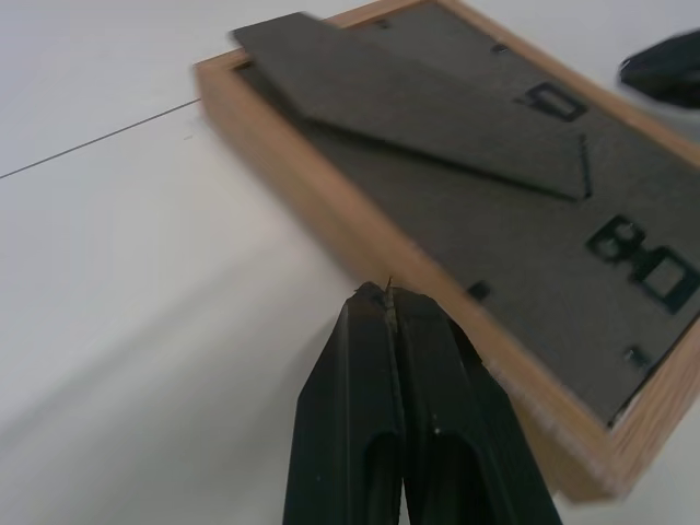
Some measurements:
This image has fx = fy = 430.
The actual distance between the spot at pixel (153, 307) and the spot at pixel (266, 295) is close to 32 mm.
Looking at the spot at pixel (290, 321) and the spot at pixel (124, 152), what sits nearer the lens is the spot at pixel (290, 321).
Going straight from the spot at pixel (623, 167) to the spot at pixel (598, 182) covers 13 mm.
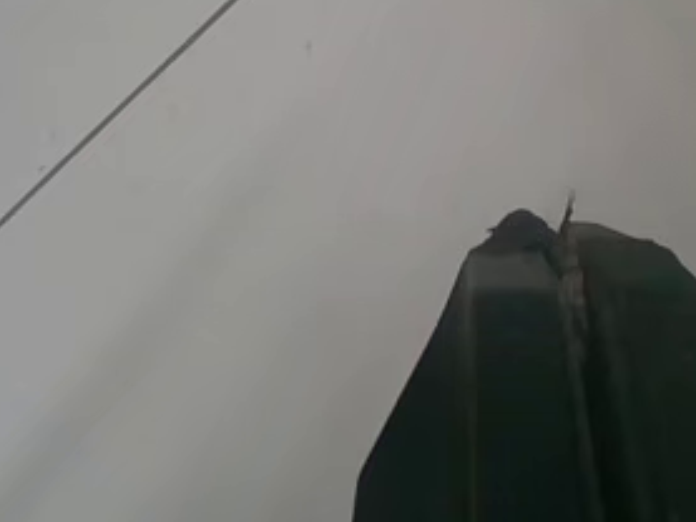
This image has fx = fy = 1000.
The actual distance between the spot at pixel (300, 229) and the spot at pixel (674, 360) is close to 86 mm.
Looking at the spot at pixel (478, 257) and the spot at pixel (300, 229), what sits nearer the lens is the spot at pixel (478, 257).
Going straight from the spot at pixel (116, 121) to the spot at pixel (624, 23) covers 84 mm.
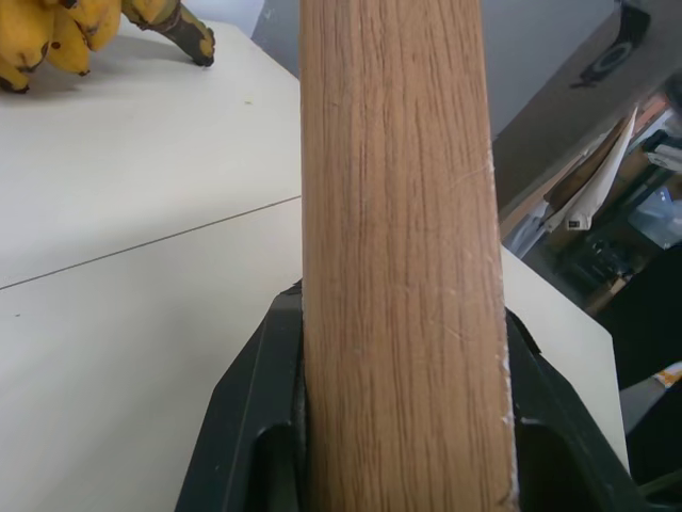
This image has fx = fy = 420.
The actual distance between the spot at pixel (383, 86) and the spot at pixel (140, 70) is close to 443 mm.
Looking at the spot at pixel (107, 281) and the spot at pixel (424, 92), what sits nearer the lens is the spot at pixel (424, 92).
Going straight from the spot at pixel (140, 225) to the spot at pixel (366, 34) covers 244 mm.
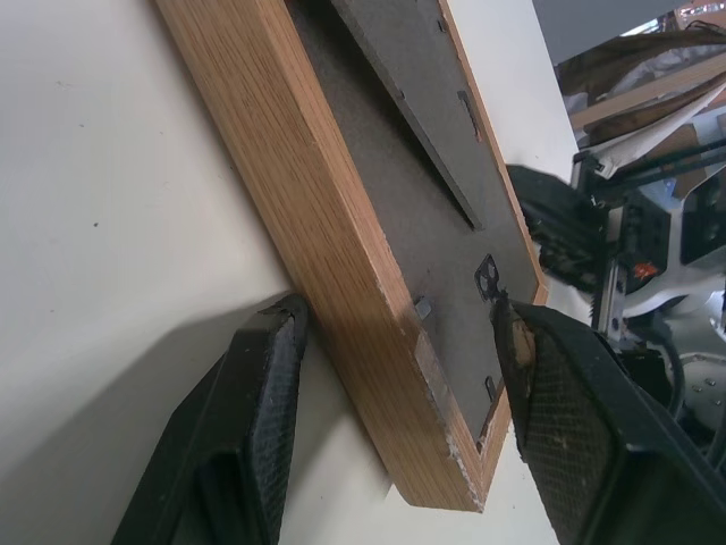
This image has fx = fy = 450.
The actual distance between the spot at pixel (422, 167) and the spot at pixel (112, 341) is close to 102 mm.
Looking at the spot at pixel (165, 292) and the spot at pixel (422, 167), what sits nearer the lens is the spot at pixel (165, 292).
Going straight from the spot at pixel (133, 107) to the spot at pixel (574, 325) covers 93 mm.
